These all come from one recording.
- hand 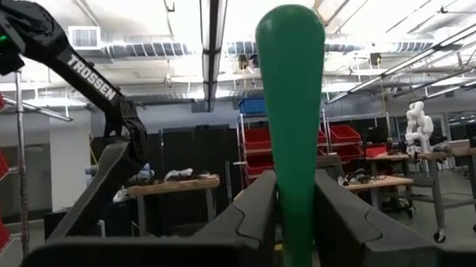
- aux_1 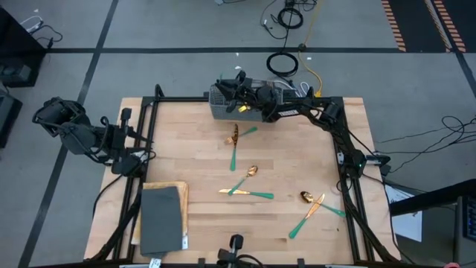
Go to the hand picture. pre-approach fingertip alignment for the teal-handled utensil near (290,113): Left 0.004m; up 0.035m
